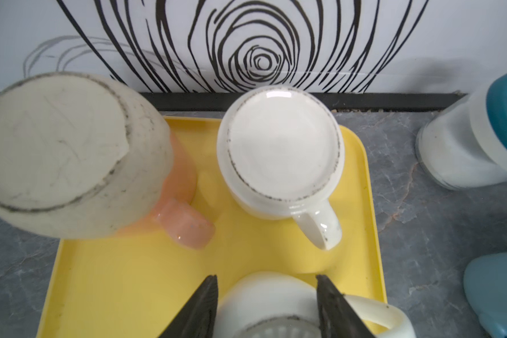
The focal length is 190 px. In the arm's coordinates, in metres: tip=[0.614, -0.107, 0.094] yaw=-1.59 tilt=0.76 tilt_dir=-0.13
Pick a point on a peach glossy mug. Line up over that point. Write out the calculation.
Peach glossy mug: pixel (95, 168)
Going straight down, the gripper lands at: (256, 263)
Error right in the picture ≈ -0.081 m
Error up in the picture ≈ 0.050 m
Picture right, in the arm's axes = (cos(yaw), sin(yaw)) = (cos(-1.59), sin(-1.59)) = (-0.019, -1.000)
Picture up, in the arm's axes = (-sin(yaw), cos(yaw)) = (1.000, -0.019)
Move = error right × picture right + error up × picture up = -0.081 × (-0.019, -1.000) + 0.050 × (1.000, -0.019) = (0.052, 0.080) m
Goal = tip + move = (0.614, -0.107) + (0.052, 0.080) = (0.666, -0.027) m
Length of the move = √(0.052² + 0.080²) = 0.095 m
Lined up already (within 0.02 m)? 0.095 ≥ 0.02, so no
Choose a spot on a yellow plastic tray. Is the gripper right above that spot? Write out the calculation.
Yellow plastic tray: pixel (123, 282)
Going straight down, the gripper lands at: (256, 263)
Error right in the picture ≈ -0.110 m
Error up in the picture ≈ -0.012 m
Picture right, in the arm's axes = (cos(yaw), sin(yaw)) = (cos(-1.59), sin(-1.59)) = (-0.019, -1.000)
Picture up, in the arm's axes = (-sin(yaw), cos(yaw)) = (1.000, -0.019)
Move = error right × picture right + error up × picture up = -0.110 × (-0.019, -1.000) + (-0.012) × (1.000, -0.019) = (-0.010, 0.110) m
Goal = tip + move = (0.614, -0.107) + (-0.010, 0.110) = (0.604, 0.003) m
Length of the move = √((-0.010)² + 0.110²) = 0.110 m
Lined up (within 0.02 m)? 0.110 ≥ 0.02, so no
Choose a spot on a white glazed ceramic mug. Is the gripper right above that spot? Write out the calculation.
White glazed ceramic mug: pixel (279, 135)
Going straight down, the gripper lands at: (256, 263)
Error right in the picture ≈ 0.009 m
Error up in the picture ≈ 0.077 m
Picture right, in the arm's axes = (cos(yaw), sin(yaw)) = (cos(-1.59), sin(-1.59)) = (-0.019, -1.000)
Picture up, in the arm's axes = (-sin(yaw), cos(yaw)) = (1.000, -0.019)
Move = error right × picture right + error up × picture up = 0.009 × (-0.019, -1.000) + 0.077 × (1.000, -0.019) = (0.077, -0.010) m
Goal = tip + move = (0.614, -0.107) + (0.077, -0.010) = (0.691, -0.117) m
Length of the move = √(0.077² + (-0.010)²) = 0.078 m
Lined up (within 0.02 m)? 0.078 ≥ 0.02, so no
